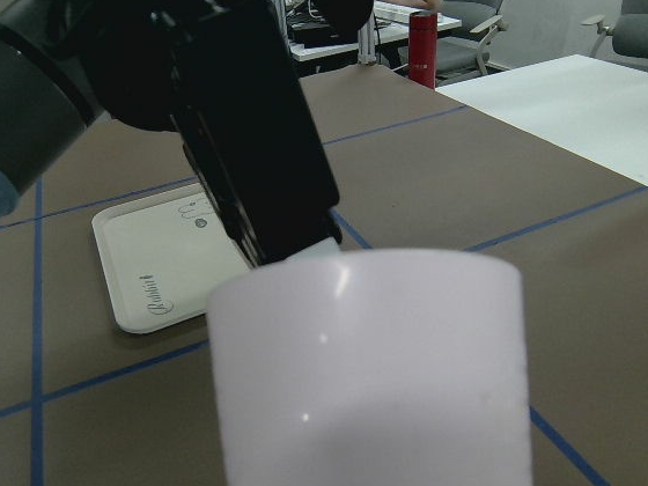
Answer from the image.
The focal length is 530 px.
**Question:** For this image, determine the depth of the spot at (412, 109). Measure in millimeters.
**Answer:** 1081 mm

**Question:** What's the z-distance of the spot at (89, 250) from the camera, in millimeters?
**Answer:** 731 mm

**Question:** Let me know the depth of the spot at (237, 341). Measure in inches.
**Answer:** 6 in

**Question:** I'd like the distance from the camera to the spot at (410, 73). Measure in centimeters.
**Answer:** 129 cm

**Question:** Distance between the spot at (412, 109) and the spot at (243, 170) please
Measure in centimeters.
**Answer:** 93 cm

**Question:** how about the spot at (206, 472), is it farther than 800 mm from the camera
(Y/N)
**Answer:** N

